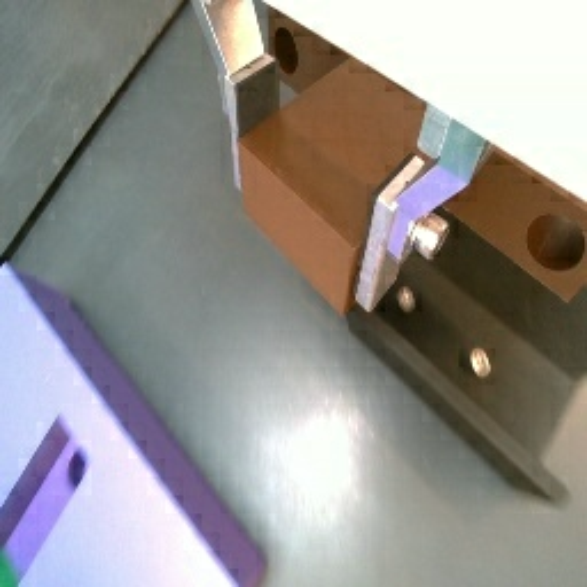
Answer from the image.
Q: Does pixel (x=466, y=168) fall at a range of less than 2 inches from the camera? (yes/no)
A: No
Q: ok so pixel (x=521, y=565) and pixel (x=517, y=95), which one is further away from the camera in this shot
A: Pixel (x=521, y=565)
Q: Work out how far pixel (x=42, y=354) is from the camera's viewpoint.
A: Around 8.9 inches
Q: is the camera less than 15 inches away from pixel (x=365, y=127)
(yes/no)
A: Yes
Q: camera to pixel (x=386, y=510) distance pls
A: Around 8.4 inches
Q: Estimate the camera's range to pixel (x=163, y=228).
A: Around 11.6 inches
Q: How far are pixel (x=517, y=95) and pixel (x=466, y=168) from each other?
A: Around 1.6 inches
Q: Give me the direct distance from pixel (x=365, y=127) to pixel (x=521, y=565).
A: Around 7.6 inches
